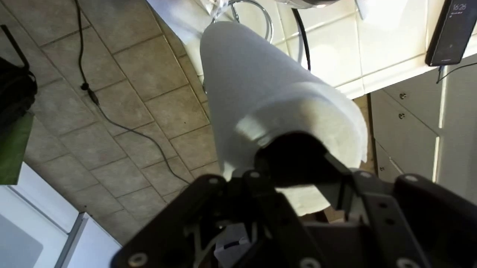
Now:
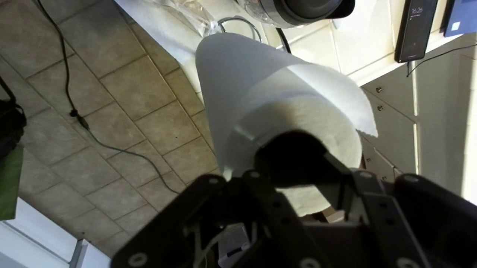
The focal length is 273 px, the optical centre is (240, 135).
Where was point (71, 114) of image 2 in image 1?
[82, 87]
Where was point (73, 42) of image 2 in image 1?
[89, 13]
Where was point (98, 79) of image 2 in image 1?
[111, 54]
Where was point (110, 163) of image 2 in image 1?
[117, 141]
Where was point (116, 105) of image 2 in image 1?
[127, 83]
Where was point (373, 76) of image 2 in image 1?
[397, 78]
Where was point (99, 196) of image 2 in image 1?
[103, 172]
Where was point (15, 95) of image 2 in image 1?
[29, 62]
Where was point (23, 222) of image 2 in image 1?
[27, 188]
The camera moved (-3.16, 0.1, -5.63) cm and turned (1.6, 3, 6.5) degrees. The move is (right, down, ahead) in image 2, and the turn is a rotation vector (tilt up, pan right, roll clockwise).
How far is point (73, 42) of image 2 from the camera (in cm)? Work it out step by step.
Match in image 1: (89, 13)
Lens distortion: small
Without the rotation = (89, 13) rotated by (-1.6, -3, -6.5) degrees = (59, 37)
Disparity in x = 59 - 73 = -14 px
Pixels from centre = 59 - 240 = -181 px
Depth = (focal length * move right - pixels from centre * move ahead) / disparity = (273 * (-3.16) - (-181) * (-5.63)) / (-14) = (-862.68 - 1019.03) / (-14) = -1881.71 / (-14) = 134.4 cm
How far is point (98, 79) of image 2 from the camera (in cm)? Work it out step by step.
Match in image 1: (111, 54)
Lens distortion: small
Without the rotation = (111, 54) rotated by (-1.6, -3, -6.5) degrees = (86, 76)
Disparity in x = 86 - 98 = -12 px
Pixels from centre = 86 - 240 = -154 px
Depth = (focal length * move right - pixels from centre * move ahead) / disparity = (273 * (-3.16) - (-154) * (-5.63)) / (-12) = (-862.68 - 867.02) / (-12) = -1729.7 / (-12) = 144.1 cm
